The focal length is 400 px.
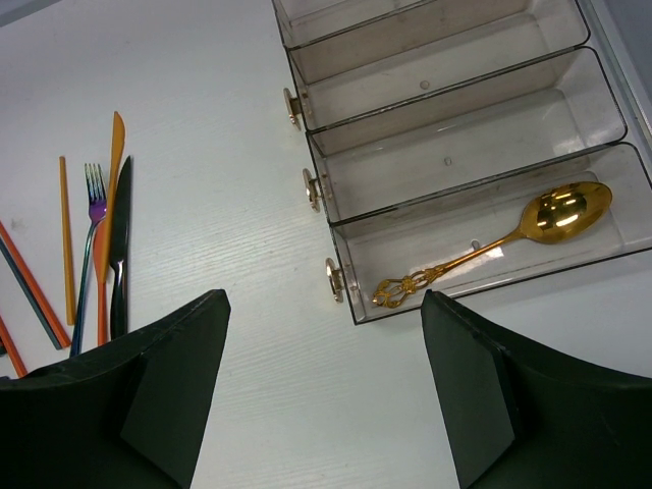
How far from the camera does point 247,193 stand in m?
0.395

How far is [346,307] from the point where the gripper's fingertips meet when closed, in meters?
0.215

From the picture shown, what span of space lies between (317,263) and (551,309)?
20.1cm

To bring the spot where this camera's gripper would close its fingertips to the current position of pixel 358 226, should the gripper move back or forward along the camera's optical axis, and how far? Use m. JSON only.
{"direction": "forward", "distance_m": 0.185}

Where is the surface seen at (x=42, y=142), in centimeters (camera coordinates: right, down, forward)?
(-32.0, -11.5, 45.3)

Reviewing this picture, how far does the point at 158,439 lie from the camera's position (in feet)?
0.294

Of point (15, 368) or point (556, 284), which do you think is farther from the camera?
point (15, 368)

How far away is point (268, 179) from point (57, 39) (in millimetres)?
326

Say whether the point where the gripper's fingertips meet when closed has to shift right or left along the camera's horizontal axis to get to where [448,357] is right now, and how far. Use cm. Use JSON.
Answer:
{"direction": "right", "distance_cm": 3.6}

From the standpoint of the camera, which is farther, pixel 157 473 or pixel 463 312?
pixel 463 312

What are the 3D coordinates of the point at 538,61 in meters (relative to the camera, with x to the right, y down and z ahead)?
(0.165, -0.139, 0.304)

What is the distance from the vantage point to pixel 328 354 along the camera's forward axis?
14.06 inches

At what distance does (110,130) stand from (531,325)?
0.460 meters

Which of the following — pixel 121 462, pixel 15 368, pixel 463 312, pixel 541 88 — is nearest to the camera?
pixel 121 462

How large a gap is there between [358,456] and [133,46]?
0.482 m

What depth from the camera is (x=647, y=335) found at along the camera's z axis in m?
0.310

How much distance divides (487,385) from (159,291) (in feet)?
1.212

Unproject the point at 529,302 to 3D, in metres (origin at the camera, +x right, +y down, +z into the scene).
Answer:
(0.172, 0.049, 0.331)

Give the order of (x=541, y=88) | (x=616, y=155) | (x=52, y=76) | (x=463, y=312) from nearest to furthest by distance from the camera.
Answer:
(x=463, y=312) → (x=616, y=155) → (x=541, y=88) → (x=52, y=76)

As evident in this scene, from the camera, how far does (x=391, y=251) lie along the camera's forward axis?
35.9 centimetres

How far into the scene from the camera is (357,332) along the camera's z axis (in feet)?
1.164

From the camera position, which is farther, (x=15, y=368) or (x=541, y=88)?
(x=15, y=368)

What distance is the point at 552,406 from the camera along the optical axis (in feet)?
0.204

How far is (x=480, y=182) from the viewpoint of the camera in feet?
0.978

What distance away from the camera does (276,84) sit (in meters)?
0.405

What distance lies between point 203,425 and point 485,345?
8.7 cm

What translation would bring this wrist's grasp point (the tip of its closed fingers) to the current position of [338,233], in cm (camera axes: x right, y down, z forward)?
(1.4, -2.8, 19.0)
